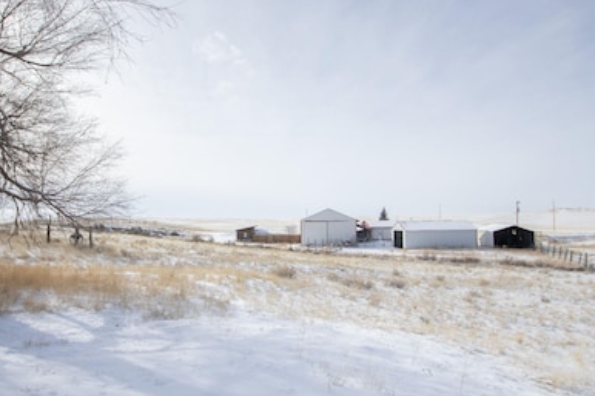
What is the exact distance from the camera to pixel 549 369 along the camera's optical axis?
25.6 feet

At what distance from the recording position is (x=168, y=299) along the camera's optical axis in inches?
343

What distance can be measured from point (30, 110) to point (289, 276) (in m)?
12.4

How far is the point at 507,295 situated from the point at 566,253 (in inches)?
1170

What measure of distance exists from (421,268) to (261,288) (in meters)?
16.3

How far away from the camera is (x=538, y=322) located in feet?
44.1

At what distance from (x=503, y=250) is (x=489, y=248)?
3163mm

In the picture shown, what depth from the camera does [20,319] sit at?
244 inches

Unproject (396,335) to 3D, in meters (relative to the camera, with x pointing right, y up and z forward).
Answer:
(1.91, -2.69, 8.36)

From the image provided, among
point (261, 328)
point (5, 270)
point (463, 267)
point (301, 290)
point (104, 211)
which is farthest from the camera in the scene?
point (463, 267)

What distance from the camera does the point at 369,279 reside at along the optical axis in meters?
19.2

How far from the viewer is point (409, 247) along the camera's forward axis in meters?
50.8

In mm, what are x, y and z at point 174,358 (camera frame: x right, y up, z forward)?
(-1468, -1918, 4887)

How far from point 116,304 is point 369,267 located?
1956 centimetres

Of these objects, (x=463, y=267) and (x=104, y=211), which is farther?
(x=463, y=267)

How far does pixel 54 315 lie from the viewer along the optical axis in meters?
6.69

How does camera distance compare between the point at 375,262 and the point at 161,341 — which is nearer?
the point at 161,341

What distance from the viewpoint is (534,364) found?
7.97 meters

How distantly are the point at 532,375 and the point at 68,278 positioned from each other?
9.74 meters

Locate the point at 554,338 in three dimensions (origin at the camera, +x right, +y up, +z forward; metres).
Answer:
(6.69, -3.71, 11.64)

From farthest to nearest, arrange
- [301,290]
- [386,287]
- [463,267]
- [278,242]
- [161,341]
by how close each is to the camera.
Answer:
[278,242]
[463,267]
[386,287]
[301,290]
[161,341]

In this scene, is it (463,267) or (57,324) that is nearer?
(57,324)

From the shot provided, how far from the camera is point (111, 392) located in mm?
3707
